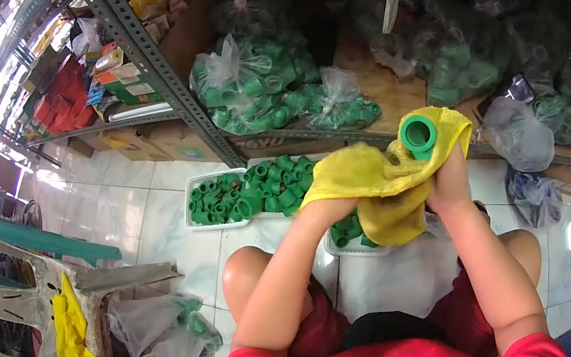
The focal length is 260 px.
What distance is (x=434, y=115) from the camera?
0.976 feet

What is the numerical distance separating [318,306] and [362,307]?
388mm

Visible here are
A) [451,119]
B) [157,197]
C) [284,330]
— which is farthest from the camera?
[157,197]

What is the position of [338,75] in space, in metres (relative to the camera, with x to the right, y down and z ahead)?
(0.115, -0.237, 0.558)

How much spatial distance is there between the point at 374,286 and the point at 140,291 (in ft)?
3.016

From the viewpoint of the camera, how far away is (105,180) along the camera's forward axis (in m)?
1.176

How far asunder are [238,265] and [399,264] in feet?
1.780

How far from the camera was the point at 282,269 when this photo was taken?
1.044 ft

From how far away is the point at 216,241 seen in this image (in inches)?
35.30

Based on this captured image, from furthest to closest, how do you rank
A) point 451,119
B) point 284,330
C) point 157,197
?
point 157,197 → point 284,330 → point 451,119

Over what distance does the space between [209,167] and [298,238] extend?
813 mm

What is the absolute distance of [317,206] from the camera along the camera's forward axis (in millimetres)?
319

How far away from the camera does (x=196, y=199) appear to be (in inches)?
37.18

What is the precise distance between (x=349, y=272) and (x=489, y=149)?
550 millimetres

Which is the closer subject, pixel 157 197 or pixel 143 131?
pixel 143 131

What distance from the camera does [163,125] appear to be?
0.775 meters

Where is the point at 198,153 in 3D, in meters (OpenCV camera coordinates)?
(-0.332, -0.095, 0.952)

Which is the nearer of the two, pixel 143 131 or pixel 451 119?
pixel 451 119

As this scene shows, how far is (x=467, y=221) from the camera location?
0.870ft

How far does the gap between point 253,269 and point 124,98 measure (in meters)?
0.681

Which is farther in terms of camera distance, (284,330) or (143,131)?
(143,131)

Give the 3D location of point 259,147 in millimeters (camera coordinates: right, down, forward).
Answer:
(-81, -94, 791)

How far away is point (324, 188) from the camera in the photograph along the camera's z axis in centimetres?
32.5
